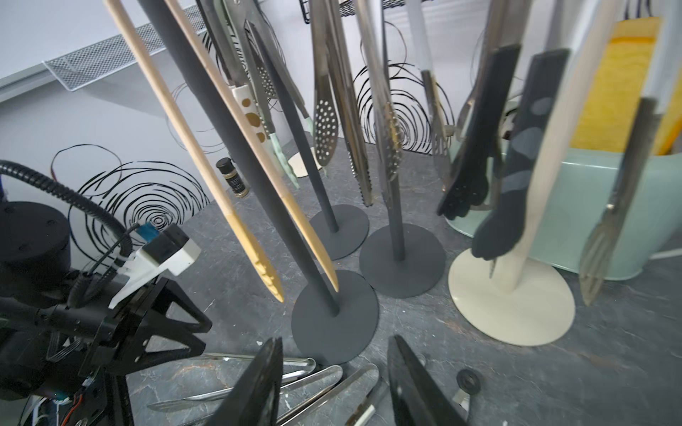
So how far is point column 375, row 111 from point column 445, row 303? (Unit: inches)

11 inches

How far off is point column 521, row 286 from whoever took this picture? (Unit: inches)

13 inches

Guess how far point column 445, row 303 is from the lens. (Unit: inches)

13 inches

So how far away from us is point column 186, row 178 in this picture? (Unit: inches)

29 inches

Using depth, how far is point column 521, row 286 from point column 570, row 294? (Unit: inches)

2 inches

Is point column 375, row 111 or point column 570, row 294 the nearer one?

point column 375, row 111

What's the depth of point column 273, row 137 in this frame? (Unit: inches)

12 inches

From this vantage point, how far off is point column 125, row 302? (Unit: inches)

10 inches

